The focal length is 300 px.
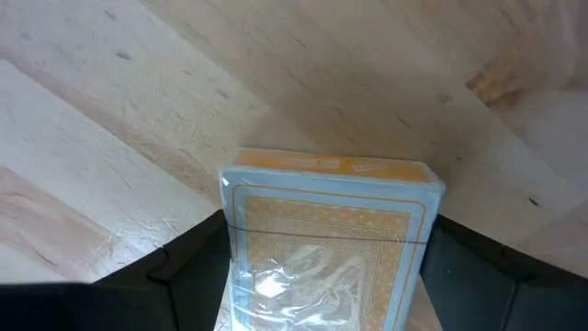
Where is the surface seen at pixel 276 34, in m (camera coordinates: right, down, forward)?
(-0.006, -0.041, 0.092)

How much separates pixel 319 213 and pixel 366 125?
1.35 inches

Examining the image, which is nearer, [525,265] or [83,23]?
[525,265]

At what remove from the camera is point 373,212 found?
0.090m

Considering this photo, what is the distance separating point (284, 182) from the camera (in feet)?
0.291

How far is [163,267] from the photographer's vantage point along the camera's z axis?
0.063m

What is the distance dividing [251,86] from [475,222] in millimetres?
97

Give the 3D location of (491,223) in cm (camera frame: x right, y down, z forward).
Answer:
(7.4, 2.1, 11.2)

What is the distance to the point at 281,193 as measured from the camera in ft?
0.295

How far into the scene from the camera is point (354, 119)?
0.329 ft

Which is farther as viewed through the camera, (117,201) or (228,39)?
(117,201)

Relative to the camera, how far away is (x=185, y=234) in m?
0.081

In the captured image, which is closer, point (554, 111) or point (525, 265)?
point (525, 265)

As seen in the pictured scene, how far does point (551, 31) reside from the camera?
8.5 cm

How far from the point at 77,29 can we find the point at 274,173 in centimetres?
8.1

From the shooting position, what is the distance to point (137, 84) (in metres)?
0.102

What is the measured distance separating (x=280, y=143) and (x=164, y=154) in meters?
0.045

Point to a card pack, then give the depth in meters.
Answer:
(326, 207), 0.090 meters
